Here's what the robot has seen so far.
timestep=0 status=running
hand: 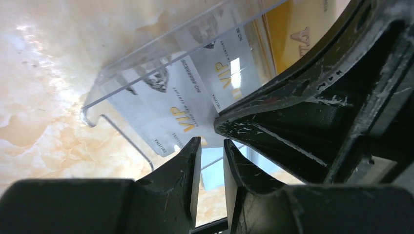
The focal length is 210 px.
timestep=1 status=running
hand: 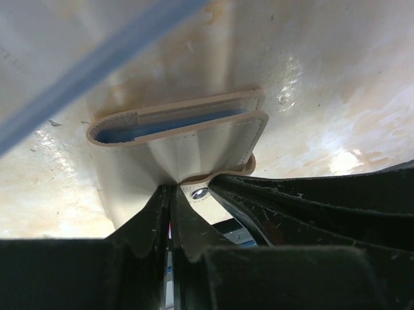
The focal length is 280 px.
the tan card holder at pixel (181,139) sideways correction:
Right 5 mm
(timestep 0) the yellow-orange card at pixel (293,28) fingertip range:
106 mm
